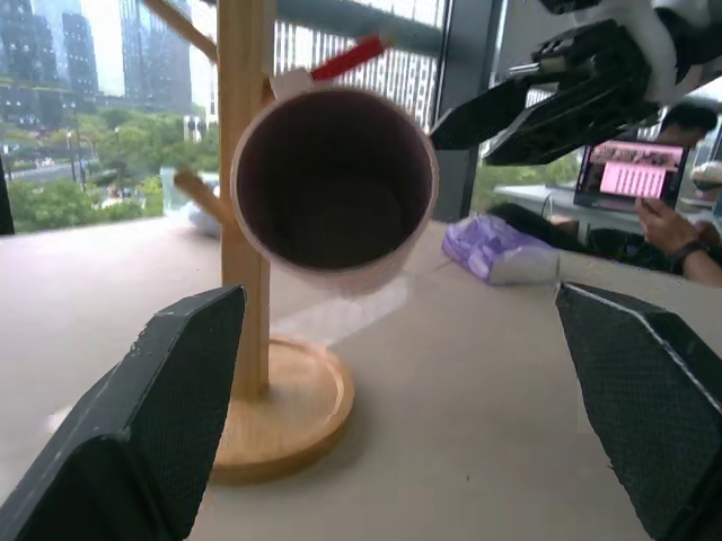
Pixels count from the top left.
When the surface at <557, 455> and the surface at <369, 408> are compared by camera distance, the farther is the surface at <369, 408>.
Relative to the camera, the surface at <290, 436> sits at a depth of 240mm.
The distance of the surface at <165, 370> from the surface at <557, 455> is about 244mm.
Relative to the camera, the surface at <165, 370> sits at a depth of 64mm.
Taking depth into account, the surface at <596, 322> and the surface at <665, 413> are 22mm apart.
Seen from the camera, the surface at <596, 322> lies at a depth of 86mm.
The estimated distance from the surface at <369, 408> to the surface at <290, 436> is 70mm.
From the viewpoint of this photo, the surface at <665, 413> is 67mm away.
